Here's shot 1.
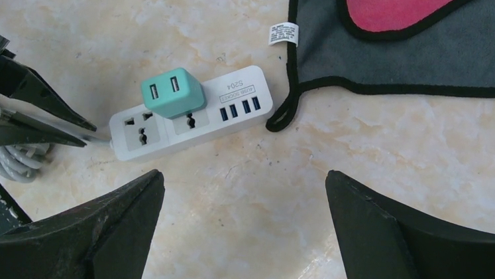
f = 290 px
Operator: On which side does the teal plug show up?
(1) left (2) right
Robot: (1)
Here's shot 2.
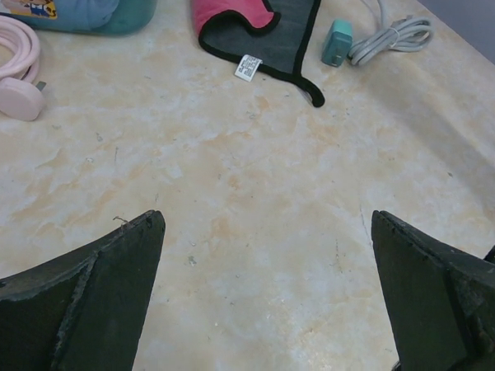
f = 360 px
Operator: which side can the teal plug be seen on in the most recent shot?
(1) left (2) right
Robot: (2)
